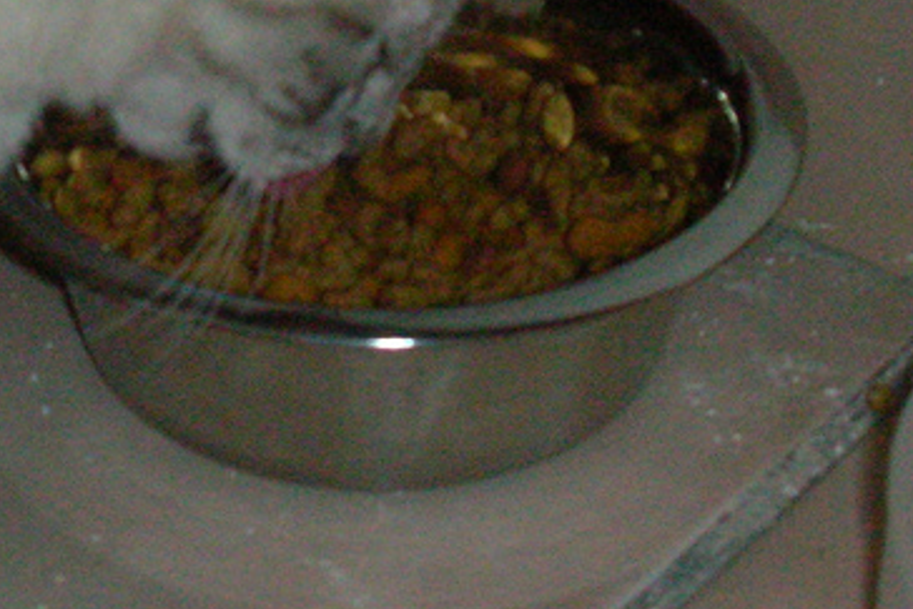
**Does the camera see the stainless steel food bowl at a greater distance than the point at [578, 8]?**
no

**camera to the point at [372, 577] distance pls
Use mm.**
542 mm.

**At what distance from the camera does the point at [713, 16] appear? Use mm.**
The point at [713, 16] sits about 596 mm away.

